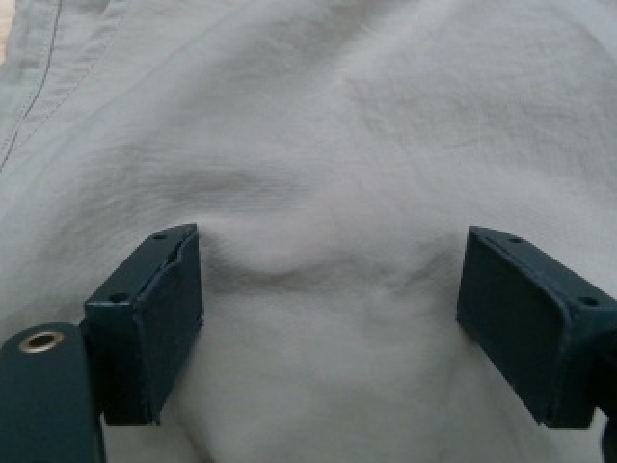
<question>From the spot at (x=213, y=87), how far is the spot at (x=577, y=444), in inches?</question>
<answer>It's about 4.9 inches.</answer>
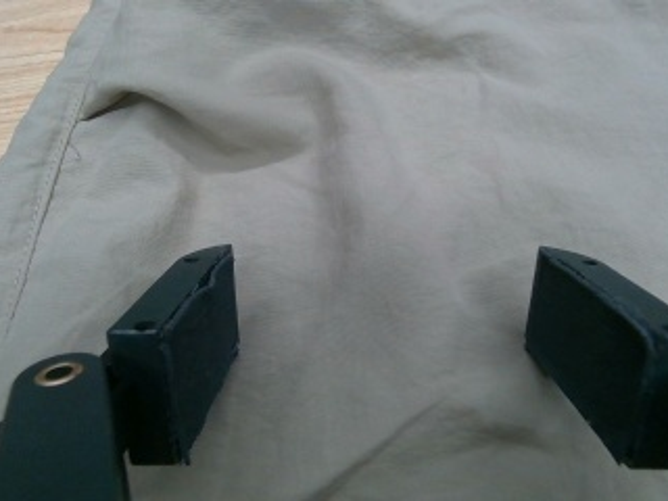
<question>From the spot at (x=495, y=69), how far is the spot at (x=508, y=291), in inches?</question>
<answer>It's about 3.3 inches.</answer>
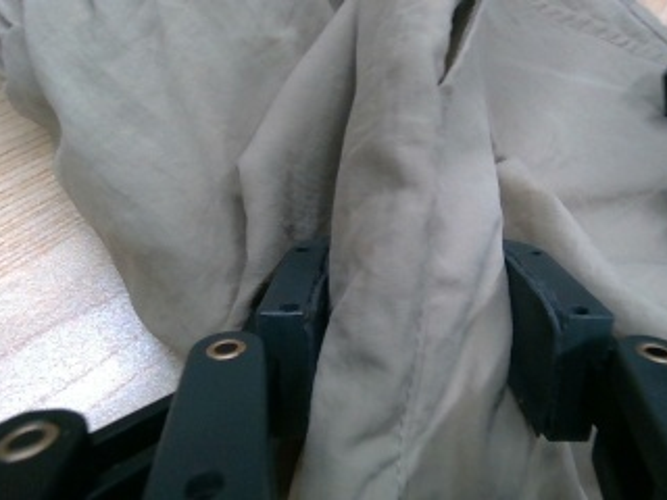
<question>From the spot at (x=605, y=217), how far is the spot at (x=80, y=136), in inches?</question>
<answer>It's about 5.4 inches.</answer>
